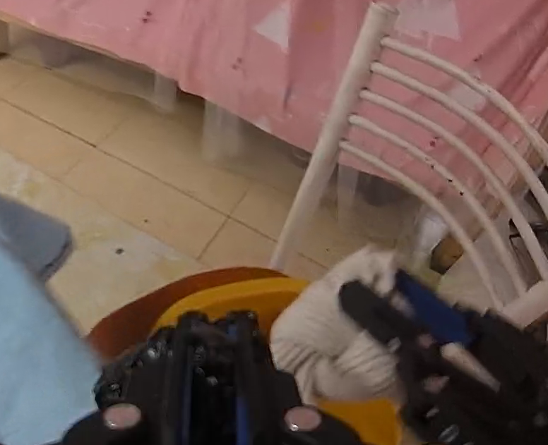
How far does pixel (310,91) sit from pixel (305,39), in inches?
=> Approximately 5.6 in.
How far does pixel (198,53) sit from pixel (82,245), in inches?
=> Approximately 24.8 in.
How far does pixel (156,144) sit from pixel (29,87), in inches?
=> Approximately 23.8 in.
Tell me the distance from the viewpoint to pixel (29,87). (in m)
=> Approximately 1.430 m.
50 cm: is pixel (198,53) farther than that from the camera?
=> Yes.
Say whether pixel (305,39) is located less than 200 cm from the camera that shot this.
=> Yes.
